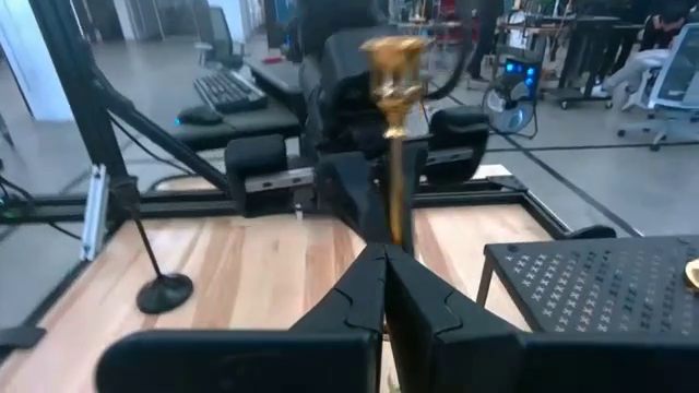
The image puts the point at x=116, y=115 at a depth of 0.525 metres.
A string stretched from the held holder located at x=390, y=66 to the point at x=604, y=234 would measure 0.509 metres.
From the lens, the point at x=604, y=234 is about 0.522 metres away.
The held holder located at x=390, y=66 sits 0.177 metres from the camera.
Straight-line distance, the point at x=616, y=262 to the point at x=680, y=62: 3.828 metres.
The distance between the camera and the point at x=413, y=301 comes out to 0.068 metres.
